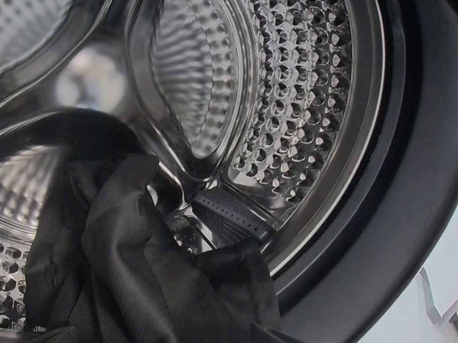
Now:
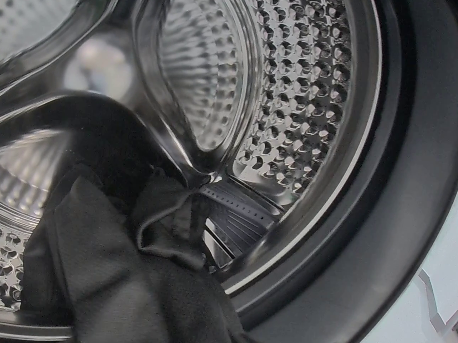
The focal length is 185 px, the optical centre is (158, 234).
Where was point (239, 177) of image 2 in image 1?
[234, 182]
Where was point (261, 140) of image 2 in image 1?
[256, 147]
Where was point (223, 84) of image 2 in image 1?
[217, 88]
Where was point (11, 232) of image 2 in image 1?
[11, 245]
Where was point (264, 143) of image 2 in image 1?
[259, 150]
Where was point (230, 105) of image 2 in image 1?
[225, 109]
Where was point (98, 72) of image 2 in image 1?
[90, 83]
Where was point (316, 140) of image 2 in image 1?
[311, 149]
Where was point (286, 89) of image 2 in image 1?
[282, 95]
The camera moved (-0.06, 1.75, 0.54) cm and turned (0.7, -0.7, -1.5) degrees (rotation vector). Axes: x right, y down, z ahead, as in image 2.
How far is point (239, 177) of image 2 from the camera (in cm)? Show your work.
In image 1: (234, 182)
Lens distortion: too large to triangulate
Depth by eye ≈ 30.5 cm
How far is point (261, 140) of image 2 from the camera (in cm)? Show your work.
In image 1: (256, 147)
Lens distortion: too large to triangulate
Depth by eye ≈ 26.1 cm
